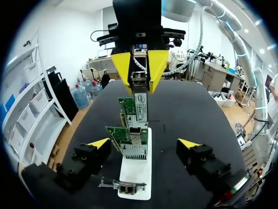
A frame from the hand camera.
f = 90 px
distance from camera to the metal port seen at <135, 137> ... 13.0 cm
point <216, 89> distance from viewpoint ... 150.1 cm
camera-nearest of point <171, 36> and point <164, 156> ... point <171, 36>
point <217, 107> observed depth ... 37.6 cm
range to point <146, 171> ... 19.1 cm
